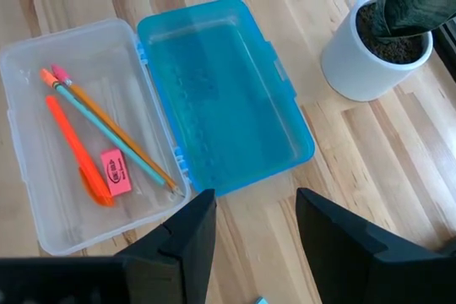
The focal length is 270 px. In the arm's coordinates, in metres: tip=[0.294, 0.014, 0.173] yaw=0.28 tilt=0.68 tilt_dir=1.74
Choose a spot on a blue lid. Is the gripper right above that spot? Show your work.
Blue lid: pixel (221, 101)
Spot straight below the gripper: (229, 225)
Error right in the image ≈ -0.011 m
Error up in the image ≈ 0.139 m
Image right, in the arm's axes = (cos(yaw), sin(yaw)) = (cos(0.28), sin(0.28)) = (0.961, 0.276)
Image up, in the arm's axes = (-sin(yaw), cos(yaw)) = (-0.276, 0.961)
Move = error right × image right + error up × image up = -0.011 × (0.961, 0.276) + 0.139 × (-0.276, 0.961) = (-0.049, 0.131) m
Target = tip + move = (0.294, 0.014) + (-0.049, 0.131) = (0.245, 0.145) m
Length of the move = √((-0.049)² + 0.131²) = 0.140 m
Lined up (within 0.02 m)? 0.140 ≥ 0.02, so no
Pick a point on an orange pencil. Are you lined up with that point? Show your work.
Orange pencil: pixel (106, 122)
Spot straight below the gripper: (229, 225)
Error right in the image ≈ -0.132 m
Error up in the image ≈ 0.102 m
Image right, in the arm's axes = (cos(yaw), sin(yaw)) = (cos(0.28), sin(0.28)) = (0.961, 0.276)
Image up, in the arm's axes = (-sin(yaw), cos(yaw)) = (-0.276, 0.961)
Move = error right × image right + error up × image up = -0.132 × (0.961, 0.276) + 0.102 × (-0.276, 0.961) = (-0.155, 0.062) m
Target = tip + move = (0.294, 0.014) + (-0.155, 0.062) = (0.139, 0.076) m
Length of the move = √((-0.155)² + 0.062²) = 0.167 m
Lined up (within 0.02 m)? 0.167 ≥ 0.02, so no
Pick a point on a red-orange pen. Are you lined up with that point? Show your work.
Red-orange pen: pixel (78, 152)
Spot straight below the gripper: (229, 225)
Error right in the image ≈ -0.156 m
Error up in the image ≈ 0.069 m
Image right, in the arm's axes = (cos(yaw), sin(yaw)) = (cos(0.28), sin(0.28)) = (0.961, 0.276)
Image up, in the arm's axes = (-sin(yaw), cos(yaw)) = (-0.276, 0.961)
Move = error right × image right + error up × image up = -0.156 × (0.961, 0.276) + 0.069 × (-0.276, 0.961) = (-0.169, 0.023) m
Target = tip + move = (0.294, 0.014) + (-0.169, 0.023) = (0.125, 0.037) m
Length of the move = √((-0.169)² + 0.023²) = 0.171 m
Lined up (within 0.02 m)? 0.171 ≥ 0.02, so no
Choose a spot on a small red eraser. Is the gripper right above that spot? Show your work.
Small red eraser: pixel (115, 171)
Spot straight below the gripper: (229, 225)
Error right in the image ≈ -0.117 m
Error up in the image ≈ 0.050 m
Image right, in the arm's axes = (cos(yaw), sin(yaw)) = (cos(0.28), sin(0.28)) = (0.961, 0.276)
Image up, in the arm's axes = (-sin(yaw), cos(yaw)) = (-0.276, 0.961)
Move = error right × image right + error up × image up = -0.117 × (0.961, 0.276) + 0.050 × (-0.276, 0.961) = (-0.126, 0.016) m
Target = tip + move = (0.294, 0.014) + (-0.126, 0.016) = (0.168, 0.030) m
Length of the move = √((-0.126)² + 0.016²) = 0.127 m
Lined up (within 0.02 m)? 0.127 ≥ 0.02, so no
